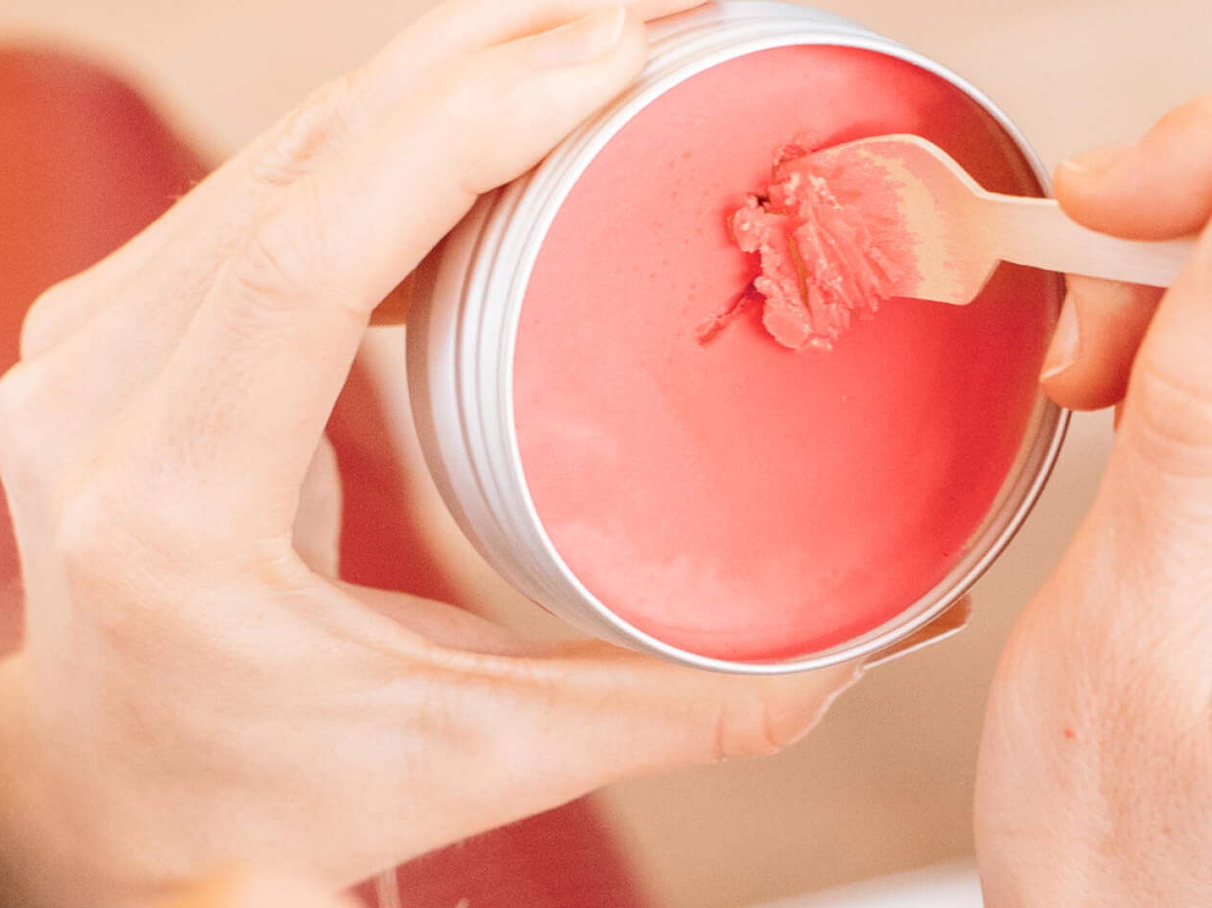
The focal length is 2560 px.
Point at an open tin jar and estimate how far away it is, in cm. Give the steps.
Location: (727, 416)
Endpoints: (706, 9), (748, 666)
Size in the image = √((748 − 706)² + (666 − 9)²) = 658 px
True size ≈ 8.2 cm
Depth = focal length × true size / size in the image = 2560 × 8.2 / 658 = 31.9 cm
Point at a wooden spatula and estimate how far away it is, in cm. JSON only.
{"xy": [1002, 228], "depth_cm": 30.5}
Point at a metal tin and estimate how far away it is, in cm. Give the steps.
Location: (490, 329)
Endpoints: (512, 579), (799, 11)
Size in the image = √((799 − 512)² + (579 − 11)²) = 636 px
True size ≈ 7.7 cm
Depth = focal length × true size / size in the image = 2560 × 7.7 / 636 = 31.0 cm
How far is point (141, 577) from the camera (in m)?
0.326
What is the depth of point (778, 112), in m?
0.315
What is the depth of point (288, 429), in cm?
31.6
